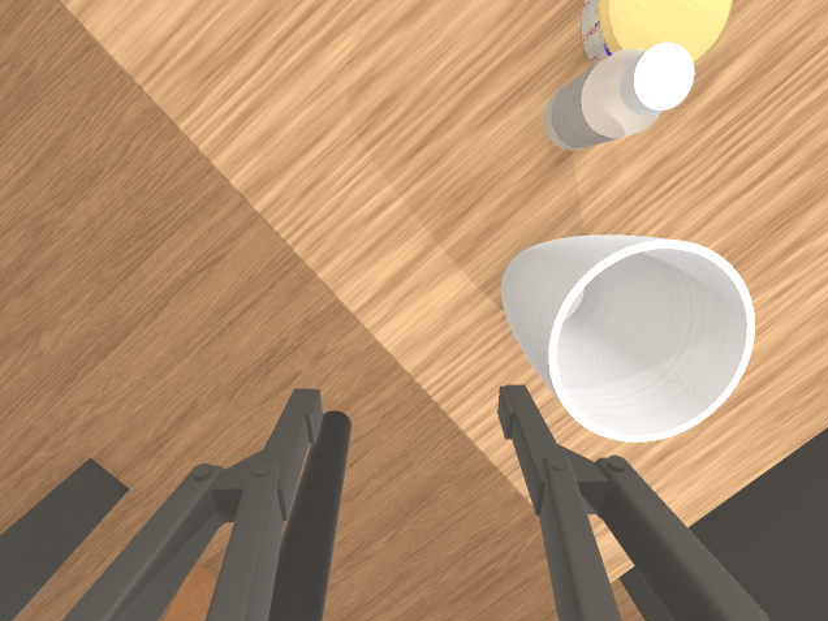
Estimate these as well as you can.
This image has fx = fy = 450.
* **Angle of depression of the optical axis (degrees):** 76
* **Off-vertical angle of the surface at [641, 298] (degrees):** 6
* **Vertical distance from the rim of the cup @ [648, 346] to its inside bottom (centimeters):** 14
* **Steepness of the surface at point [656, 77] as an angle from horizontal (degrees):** 0
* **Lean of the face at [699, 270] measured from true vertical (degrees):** 1
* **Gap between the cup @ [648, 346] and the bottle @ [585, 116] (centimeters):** 6
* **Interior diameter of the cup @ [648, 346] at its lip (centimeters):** 9
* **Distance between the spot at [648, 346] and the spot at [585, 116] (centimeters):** 14
